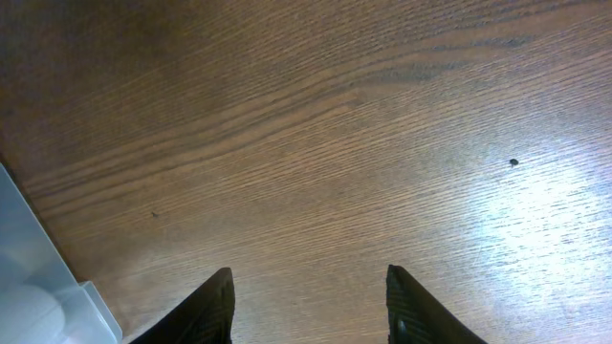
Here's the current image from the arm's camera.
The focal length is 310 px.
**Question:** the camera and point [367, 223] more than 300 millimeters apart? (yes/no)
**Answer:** no

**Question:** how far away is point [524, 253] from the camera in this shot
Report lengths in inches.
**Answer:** It's about 8.3 inches away.

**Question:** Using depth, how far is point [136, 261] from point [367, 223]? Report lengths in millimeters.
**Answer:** Around 196 millimeters.

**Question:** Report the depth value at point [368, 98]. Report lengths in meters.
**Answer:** 0.195 meters or so.

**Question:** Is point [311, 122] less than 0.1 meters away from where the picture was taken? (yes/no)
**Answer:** no

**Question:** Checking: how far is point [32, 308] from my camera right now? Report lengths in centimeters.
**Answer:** Point [32, 308] sits about 22.3 centimeters away.

